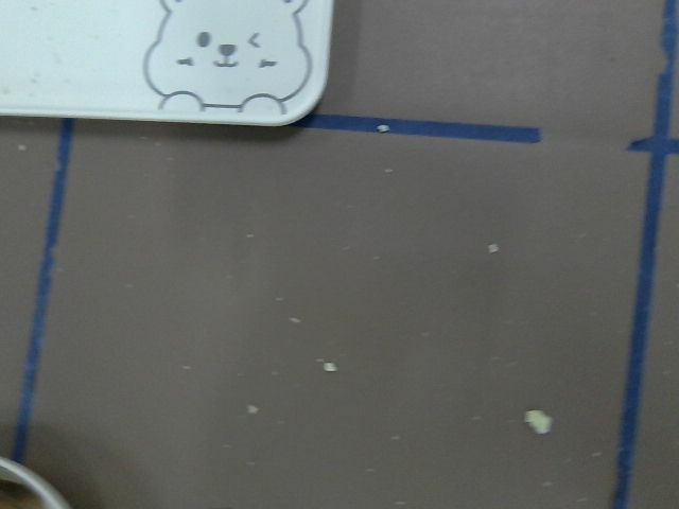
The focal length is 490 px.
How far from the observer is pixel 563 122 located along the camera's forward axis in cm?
31.3

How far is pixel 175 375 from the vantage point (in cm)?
33.2

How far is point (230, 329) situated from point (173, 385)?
0.055m

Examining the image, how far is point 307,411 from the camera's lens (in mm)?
322

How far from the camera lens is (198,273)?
334 millimetres

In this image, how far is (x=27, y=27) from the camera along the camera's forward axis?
0.355m

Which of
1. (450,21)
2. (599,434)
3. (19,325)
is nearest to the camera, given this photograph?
(599,434)

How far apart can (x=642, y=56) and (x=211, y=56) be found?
0.920 ft

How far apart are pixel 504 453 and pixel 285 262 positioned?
0.184m

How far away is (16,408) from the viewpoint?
343 millimetres

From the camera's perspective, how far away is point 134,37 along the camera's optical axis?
13.51 inches

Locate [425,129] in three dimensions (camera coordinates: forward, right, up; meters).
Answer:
(0.322, 0.056, 0.081)

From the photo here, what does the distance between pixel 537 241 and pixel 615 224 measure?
4.9 centimetres

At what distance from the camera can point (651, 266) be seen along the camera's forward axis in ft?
0.998

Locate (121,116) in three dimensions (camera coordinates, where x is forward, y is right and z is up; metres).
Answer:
(0.339, -0.151, 0.095)

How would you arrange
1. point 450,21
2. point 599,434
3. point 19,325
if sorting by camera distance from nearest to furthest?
point 599,434 → point 450,21 → point 19,325

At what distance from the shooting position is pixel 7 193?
35.2 cm

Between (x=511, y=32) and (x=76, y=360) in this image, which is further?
(x=76, y=360)

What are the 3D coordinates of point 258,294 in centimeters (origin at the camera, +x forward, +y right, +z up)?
(32.9, -5.5, -2.8)

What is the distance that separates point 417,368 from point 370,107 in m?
0.174

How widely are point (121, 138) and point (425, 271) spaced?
23.0 centimetres

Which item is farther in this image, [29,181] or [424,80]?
[29,181]
